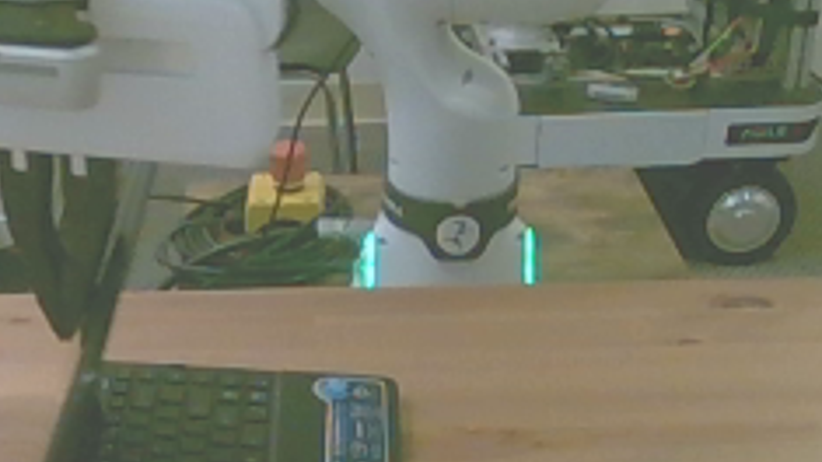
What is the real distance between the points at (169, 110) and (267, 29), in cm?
5.2
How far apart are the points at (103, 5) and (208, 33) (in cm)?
4.4
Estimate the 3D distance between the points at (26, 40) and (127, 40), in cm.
4.4
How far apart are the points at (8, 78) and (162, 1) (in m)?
0.078
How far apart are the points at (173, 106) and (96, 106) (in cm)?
3.4
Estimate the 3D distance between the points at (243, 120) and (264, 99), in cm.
1.3
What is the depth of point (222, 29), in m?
0.546
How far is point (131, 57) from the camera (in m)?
0.564
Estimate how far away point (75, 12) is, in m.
0.551
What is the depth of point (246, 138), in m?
0.569
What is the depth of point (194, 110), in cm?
56.7
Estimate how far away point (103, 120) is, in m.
0.579
